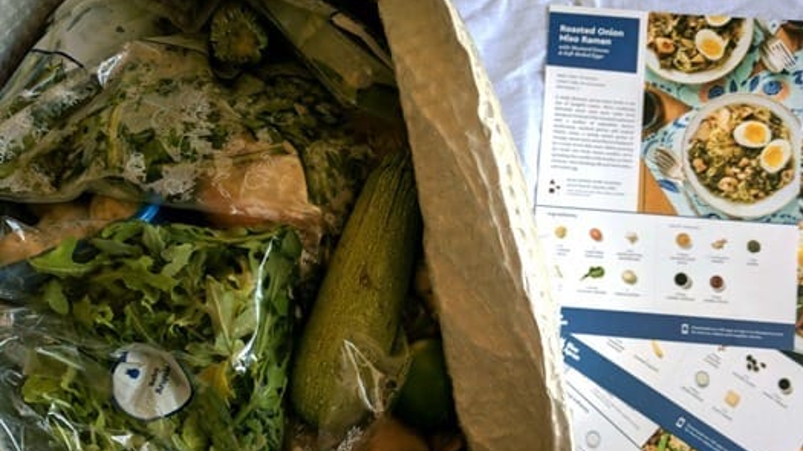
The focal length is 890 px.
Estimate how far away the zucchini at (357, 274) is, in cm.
56.6
